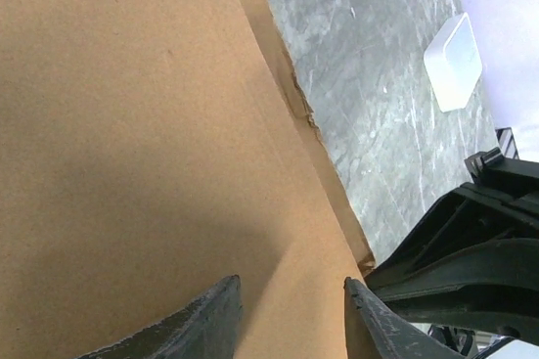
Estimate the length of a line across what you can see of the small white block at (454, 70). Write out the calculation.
Actual size ≈ 8.7 cm
Opposite edges: (442, 27), (465, 105)
Size in the image = √((465 − 442)² + (105 − 27)²) = 81 px
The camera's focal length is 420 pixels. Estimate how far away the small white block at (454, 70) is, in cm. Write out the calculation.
Distance = focal length × actual size ÷ size in the image = 420 × 8.7 ÷ 81 = 45.1 cm
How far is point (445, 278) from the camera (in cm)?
19.3
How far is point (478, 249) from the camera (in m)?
0.17
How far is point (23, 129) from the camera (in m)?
0.10
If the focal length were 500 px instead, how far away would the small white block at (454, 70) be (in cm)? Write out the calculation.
Distance = focal length × actual size ÷ size in the image = 500 × 8.7 ÷ 81 = 53.7 cm
